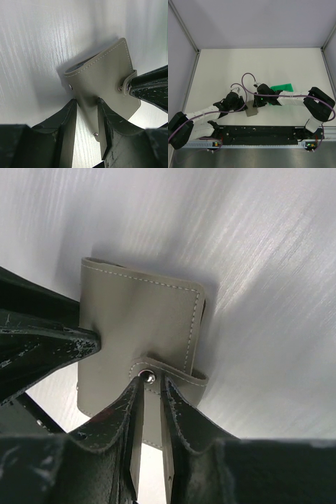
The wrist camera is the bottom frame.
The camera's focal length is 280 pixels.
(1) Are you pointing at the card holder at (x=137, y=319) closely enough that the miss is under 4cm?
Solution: Yes
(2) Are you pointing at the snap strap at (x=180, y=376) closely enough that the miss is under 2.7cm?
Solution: Yes
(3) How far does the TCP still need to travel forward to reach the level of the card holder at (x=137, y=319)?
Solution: The card holder at (x=137, y=319) lies ahead of the gripper tips, along the gripper axis, by 27mm.
